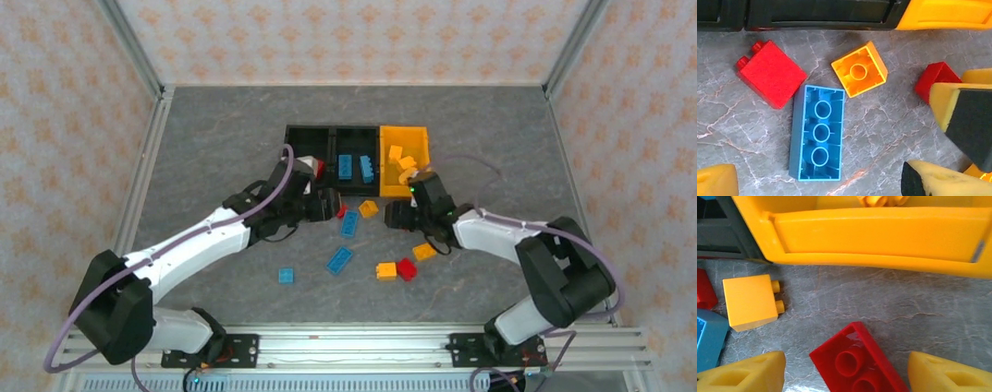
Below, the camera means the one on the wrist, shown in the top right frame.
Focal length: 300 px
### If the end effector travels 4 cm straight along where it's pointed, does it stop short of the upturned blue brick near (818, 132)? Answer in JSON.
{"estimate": true}

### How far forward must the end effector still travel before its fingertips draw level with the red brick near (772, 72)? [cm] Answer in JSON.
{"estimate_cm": 11.5}

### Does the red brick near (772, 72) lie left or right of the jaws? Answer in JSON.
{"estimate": "left"}

